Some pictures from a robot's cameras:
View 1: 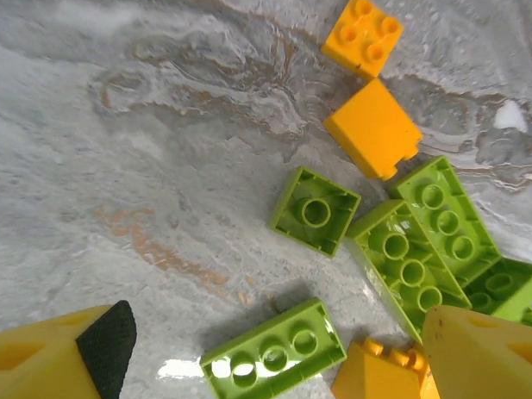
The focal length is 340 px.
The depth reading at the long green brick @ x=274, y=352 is 6 inches.
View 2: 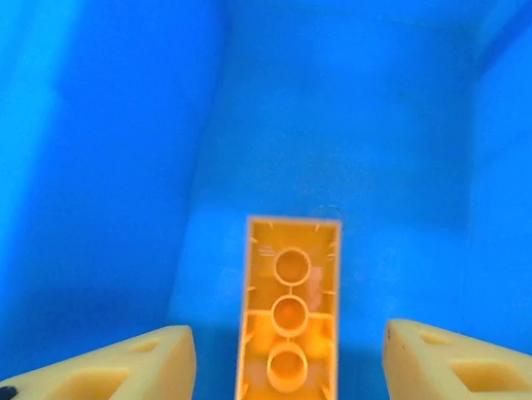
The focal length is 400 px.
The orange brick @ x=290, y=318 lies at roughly 5 inches from the camera.
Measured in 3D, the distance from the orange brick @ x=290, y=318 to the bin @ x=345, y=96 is 4 inches.
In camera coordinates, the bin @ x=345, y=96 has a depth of 8 inches.
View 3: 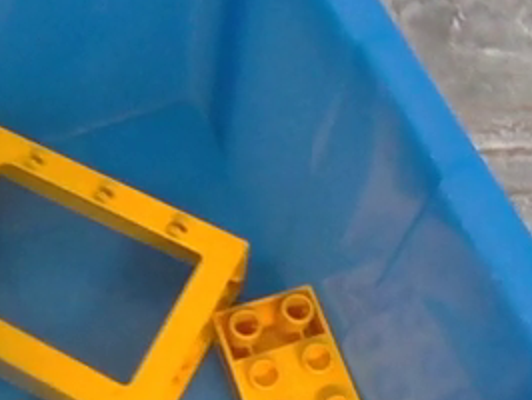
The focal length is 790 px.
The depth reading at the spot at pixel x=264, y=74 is 9 inches.
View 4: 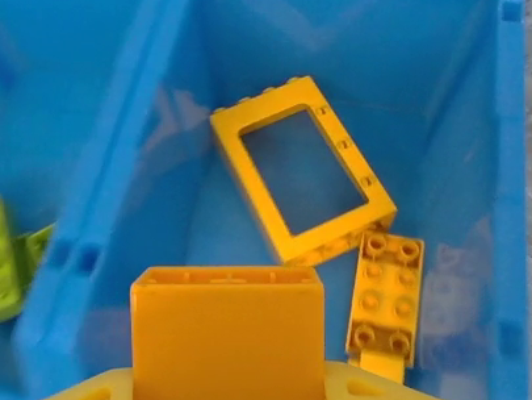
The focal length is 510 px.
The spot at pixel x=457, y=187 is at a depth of 9 inches.
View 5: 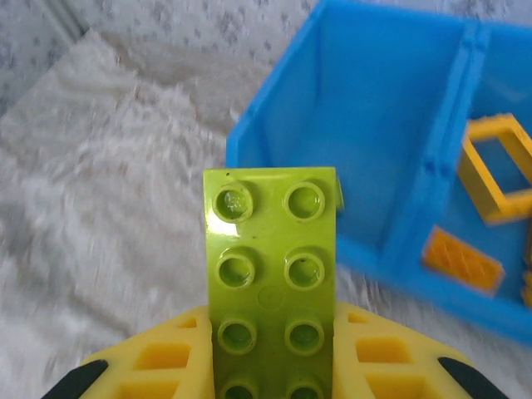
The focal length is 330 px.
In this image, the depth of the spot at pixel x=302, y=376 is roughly 3 inches.
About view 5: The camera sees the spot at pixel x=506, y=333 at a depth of 10 inches.
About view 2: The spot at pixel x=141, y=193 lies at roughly 5 inches from the camera.
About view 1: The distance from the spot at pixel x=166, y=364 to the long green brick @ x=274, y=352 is 2 inches.
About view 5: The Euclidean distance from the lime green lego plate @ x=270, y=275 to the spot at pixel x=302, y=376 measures 1 inch.
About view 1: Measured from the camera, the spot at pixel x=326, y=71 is 7 inches away.
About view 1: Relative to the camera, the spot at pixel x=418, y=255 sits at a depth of 6 inches.
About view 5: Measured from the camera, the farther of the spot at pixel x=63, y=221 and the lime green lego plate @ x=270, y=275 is the spot at pixel x=63, y=221.
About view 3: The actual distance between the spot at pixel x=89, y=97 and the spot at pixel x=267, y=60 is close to 3 inches.
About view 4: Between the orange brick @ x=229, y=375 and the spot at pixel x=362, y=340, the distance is 7 inches.
